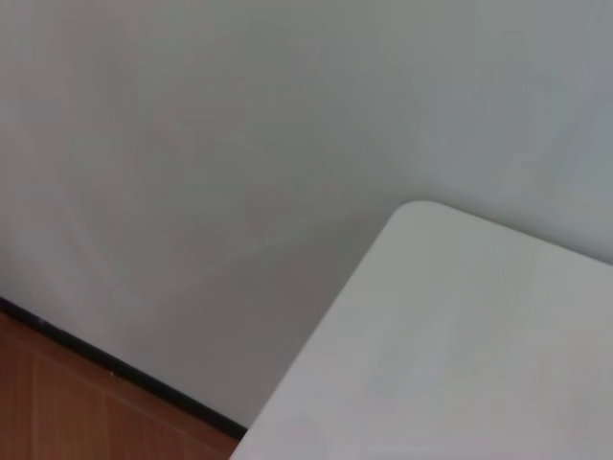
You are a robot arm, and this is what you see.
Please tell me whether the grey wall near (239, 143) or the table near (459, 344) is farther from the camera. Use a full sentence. Measured from the camera, the farther of the grey wall near (239, 143) and the table near (459, 344) is the grey wall.
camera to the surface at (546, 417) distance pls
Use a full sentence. The camera is separated from the surface at (546, 417) by 13.3 inches.
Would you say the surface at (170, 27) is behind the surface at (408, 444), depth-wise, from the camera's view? yes
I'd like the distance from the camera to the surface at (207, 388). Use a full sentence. The distance from the camera to the surface at (207, 388) comes out to 40.7 inches.
